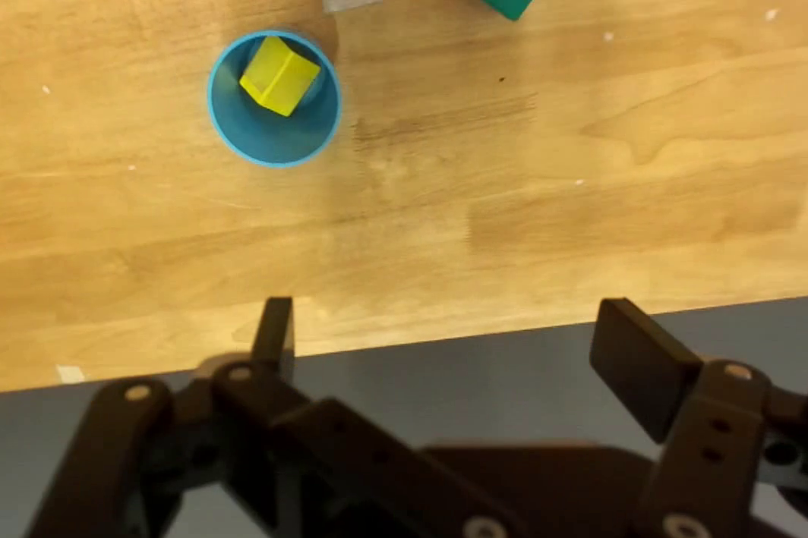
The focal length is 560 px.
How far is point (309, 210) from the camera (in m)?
0.45
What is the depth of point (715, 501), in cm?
7.2
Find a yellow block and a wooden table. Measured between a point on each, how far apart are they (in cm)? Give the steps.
Yellow block: at (279, 73), depth ~ 35.4 cm
Wooden table: at (423, 273), depth ~ 47.9 cm
Difference across the image ~ 16.7 cm
Depth difference = 47.9 - 35.4 = 12.5 cm
Total distance = sqrt(difference across the image**2 + depth difference**2) = sqrt(16.7**2 + 12.5**2) = 20.9 cm
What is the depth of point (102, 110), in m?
0.41
